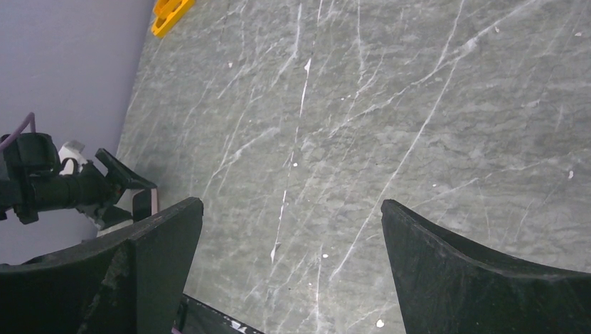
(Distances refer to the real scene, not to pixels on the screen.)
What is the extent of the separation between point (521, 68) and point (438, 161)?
13.8cm

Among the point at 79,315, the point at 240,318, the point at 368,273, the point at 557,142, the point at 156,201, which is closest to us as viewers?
the point at 79,315

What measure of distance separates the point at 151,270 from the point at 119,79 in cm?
82.3

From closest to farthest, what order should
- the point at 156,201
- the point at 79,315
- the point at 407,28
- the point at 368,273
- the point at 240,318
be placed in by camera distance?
the point at 79,315
the point at 368,273
the point at 407,28
the point at 240,318
the point at 156,201

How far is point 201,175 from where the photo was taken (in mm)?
581

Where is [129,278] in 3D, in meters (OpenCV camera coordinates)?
(-0.048, 0.032, 0.089)

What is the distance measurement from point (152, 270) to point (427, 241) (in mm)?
88

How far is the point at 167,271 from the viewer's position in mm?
113

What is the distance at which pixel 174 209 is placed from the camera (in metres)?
0.124

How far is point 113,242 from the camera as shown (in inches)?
3.50

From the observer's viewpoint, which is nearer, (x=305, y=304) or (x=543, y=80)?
(x=543, y=80)

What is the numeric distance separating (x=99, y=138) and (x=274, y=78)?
502 mm

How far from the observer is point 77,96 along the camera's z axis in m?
0.705

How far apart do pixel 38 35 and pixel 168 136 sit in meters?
0.332

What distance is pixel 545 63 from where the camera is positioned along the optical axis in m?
0.331

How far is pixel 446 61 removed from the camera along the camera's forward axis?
15.22 inches

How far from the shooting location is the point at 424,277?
9.4 centimetres

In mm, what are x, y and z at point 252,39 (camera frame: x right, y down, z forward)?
(-81, -239, 577)

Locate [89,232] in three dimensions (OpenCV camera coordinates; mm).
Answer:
(-508, 162, 764)

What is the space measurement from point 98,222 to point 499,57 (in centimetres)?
68.2

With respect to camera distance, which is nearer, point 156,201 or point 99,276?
point 99,276

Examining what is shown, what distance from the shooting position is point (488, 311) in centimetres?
6.1

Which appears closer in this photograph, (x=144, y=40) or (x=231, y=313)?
(x=231, y=313)
